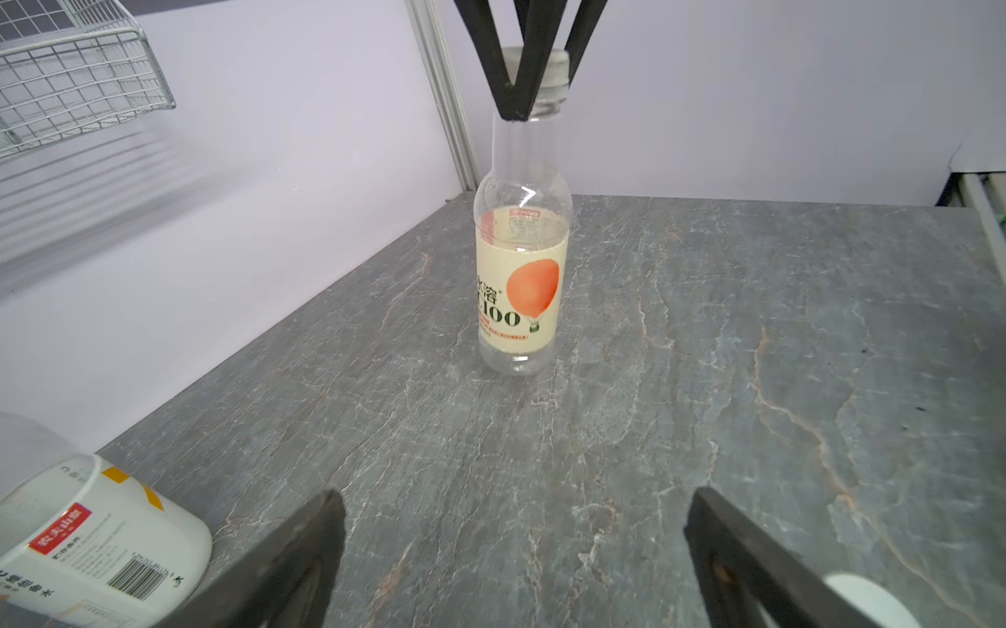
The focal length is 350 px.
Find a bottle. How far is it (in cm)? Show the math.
Position in the image: (522, 212)
Edge pixels: (473, 214), (573, 211)
Span in the image = sqrt((573 - 473)^2 + (214 - 211)^2) = 100 px
True span ≈ 6.4 cm
Distance from the camera = focal length * true span / span in the image = 350 * 6.4 / 100 = 22.4 cm
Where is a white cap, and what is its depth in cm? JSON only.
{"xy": [553, 88], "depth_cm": 17.1}
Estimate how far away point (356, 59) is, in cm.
57.9
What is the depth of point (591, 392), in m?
0.290
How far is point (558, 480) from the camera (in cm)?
24.3
